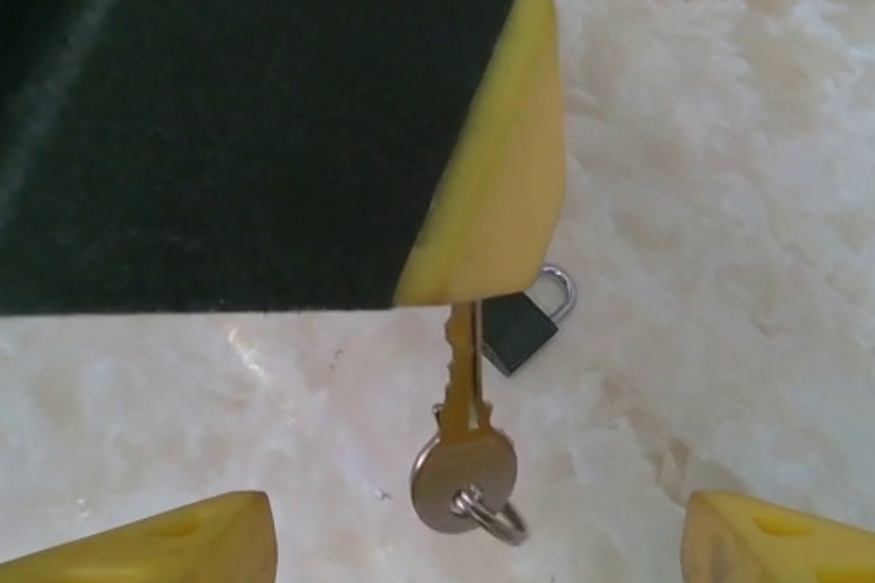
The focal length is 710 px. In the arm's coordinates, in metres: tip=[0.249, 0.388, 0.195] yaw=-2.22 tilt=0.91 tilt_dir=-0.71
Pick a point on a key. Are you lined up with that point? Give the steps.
Key: at (461, 465)
Going straight down, the gripper lands at: (475, 532)
Gap right in the image ≈ -0.002 m
Gap up in the image ≈ 0.008 m
Image right, in the arm's axes = (cos(yaw), sin(yaw)) = (cos(-2.22), sin(-2.22)) = (-0.605, -0.797)
Image up, in the arm's axes = (-sin(yaw), cos(yaw)) = (0.797, -0.605)
Move = gap right × image right + gap up × image up = -0.002 × (-0.605, -0.797) + 0.008 × (0.797, -0.605) = (0.008, -0.003) m
New position = tip + move = (0.249, 0.388) + (0.008, -0.003) = (0.257, 0.385) m
Length of the move = √(0.008² + (-0.003)²) = 0.009 m
Lined up (within 0.02 m)? 0.009 < 0.02, so yes
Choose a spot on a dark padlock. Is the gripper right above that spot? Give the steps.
Dark padlock: at (524, 330)
Going straight down, the gripper lands at: (475, 532)
Gap right in the image ≈ 0.032 m
Gap up in the image ≈ 0.092 m
Image right, in the arm's axes = (cos(yaw), sin(yaw)) = (cos(-2.22), sin(-2.22)) = (-0.605, -0.797)
Image up, in the arm's axes = (-sin(yaw), cos(yaw)) = (0.797, -0.605)
Move = gap right × image right + gap up × image up = 0.032 × (-0.605, -0.797) + 0.092 × (0.797, -0.605) = (0.054, -0.081) m
New position = tip + move = (0.249, 0.388) + (0.054, -0.081) = (0.303, 0.307) m
Length of the move = √(0.054² + (-0.081)²) = 0.097 m
Lined up (within 0.02 m)? 0.097 ≥ 0.02, so no
